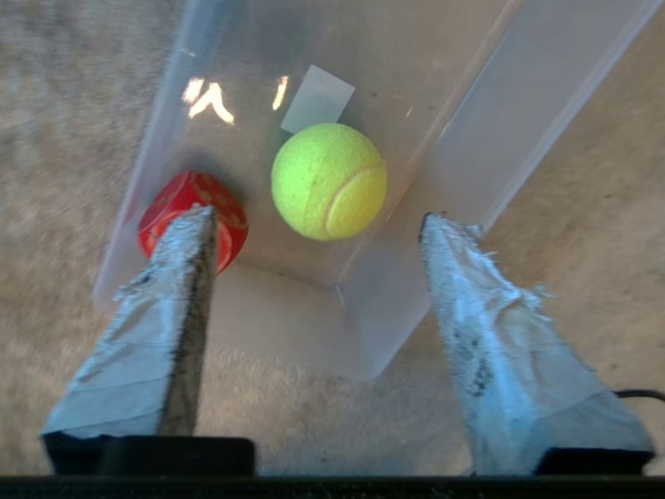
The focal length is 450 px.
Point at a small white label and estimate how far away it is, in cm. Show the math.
Position in the image: (317, 99)
Edges: (294, 95), (339, 119)
Apparent span = sqrt((339 - 294)**2 + (119 - 95)**2) = 51 px
Physical span ~ 3.1 cm
Distance = focal length * physical span / apparent span = 450 * 3.1 / 51 = 27.4 cm
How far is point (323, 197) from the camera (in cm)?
22.9
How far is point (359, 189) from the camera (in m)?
0.230
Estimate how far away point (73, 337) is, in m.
0.339
